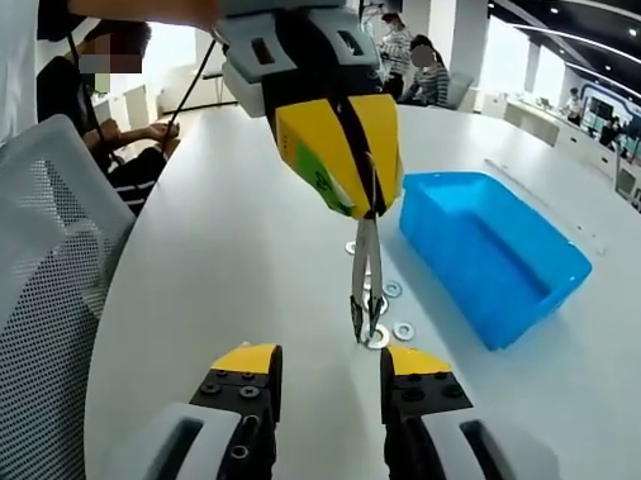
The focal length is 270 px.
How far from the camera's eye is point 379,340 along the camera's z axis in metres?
0.16

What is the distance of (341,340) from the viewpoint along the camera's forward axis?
0.533ft

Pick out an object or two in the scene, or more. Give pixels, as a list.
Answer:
- mesh office chair (15, 299)

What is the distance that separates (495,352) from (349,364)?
105 millimetres

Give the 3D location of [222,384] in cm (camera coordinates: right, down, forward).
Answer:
(-3.4, 4.9, 7.7)

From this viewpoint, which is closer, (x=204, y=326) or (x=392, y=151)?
(x=392, y=151)

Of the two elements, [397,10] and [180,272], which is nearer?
[180,272]

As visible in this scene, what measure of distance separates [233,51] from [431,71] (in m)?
2.27

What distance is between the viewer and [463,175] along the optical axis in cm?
24.7

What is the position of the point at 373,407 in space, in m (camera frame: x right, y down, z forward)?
(0.028, 0.094, 0.127)

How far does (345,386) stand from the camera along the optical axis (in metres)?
0.14

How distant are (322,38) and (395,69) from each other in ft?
8.06

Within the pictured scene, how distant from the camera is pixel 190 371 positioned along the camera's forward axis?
13.7cm

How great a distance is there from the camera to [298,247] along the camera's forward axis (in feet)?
0.76

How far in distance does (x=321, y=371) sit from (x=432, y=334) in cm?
7.9

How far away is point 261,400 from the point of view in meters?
0.07

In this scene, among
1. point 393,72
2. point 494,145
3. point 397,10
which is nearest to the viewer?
point 494,145

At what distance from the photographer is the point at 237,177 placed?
0.33 meters
